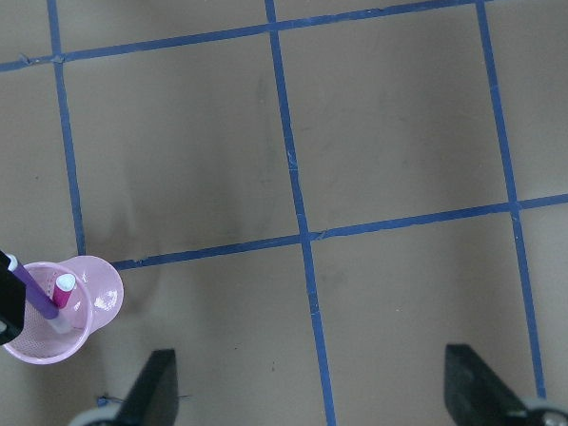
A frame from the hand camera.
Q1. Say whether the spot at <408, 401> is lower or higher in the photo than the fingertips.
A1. lower

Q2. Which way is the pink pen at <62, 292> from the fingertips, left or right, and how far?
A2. left 20.5cm

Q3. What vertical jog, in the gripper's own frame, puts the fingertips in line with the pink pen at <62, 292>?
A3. down 5.4cm

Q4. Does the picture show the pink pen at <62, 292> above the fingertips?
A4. yes

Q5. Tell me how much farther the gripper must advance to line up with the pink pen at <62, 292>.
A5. 23.4cm

